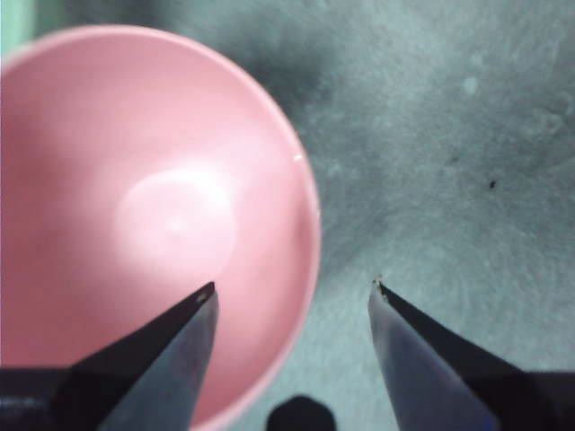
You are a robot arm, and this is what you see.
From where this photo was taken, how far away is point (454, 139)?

22 cm

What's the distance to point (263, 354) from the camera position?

16 cm

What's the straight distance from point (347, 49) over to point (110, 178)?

14 cm

